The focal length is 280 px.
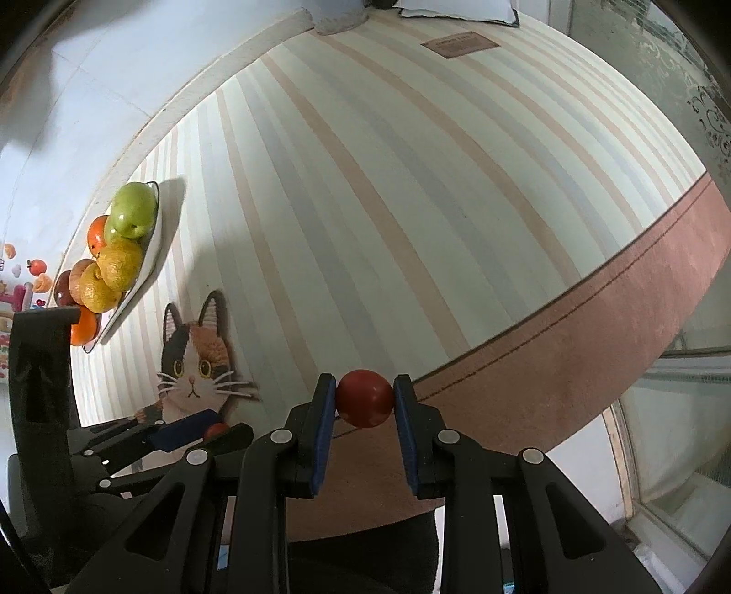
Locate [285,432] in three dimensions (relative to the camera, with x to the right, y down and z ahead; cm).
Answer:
(-2.3, 3.6, 7.7)

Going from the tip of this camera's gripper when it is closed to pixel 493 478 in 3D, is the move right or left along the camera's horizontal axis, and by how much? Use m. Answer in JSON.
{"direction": "right", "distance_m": 0.034}

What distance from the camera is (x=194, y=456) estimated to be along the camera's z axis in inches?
2.45

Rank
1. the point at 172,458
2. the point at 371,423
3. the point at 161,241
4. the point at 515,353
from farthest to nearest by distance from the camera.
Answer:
the point at 161,241 > the point at 172,458 > the point at 515,353 > the point at 371,423

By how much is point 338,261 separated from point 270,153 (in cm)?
13.5

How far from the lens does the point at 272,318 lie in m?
0.19

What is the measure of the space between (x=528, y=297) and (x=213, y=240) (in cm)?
24.7

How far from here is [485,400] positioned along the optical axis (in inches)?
5.56

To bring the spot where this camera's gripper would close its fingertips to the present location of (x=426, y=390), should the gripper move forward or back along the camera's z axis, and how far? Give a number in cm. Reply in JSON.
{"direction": "forward", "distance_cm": 2.3}

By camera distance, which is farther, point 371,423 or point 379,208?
point 379,208

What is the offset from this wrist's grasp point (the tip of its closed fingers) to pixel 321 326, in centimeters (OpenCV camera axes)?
(-2.8, -2.7, 4.7)

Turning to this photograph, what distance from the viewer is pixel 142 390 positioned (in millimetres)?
229

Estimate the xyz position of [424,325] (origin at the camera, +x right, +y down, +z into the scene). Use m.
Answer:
(0.035, 0.008, 0.158)

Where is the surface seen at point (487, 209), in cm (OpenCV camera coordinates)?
(7.7, -6.3, 15.6)

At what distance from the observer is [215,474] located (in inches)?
2.42

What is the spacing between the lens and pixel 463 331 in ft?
0.49

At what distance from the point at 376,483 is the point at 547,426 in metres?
0.11

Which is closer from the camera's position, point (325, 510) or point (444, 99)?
point (325, 510)

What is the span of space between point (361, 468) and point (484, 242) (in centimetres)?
15.5

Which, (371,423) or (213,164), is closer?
(371,423)

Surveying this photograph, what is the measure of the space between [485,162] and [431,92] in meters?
0.09

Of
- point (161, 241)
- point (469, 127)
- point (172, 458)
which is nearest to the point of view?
point (469, 127)

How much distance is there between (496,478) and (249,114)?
366 mm

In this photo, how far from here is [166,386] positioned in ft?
0.70

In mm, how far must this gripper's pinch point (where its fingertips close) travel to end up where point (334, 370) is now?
44

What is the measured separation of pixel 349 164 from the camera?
0.19m

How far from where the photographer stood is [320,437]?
0.08 metres
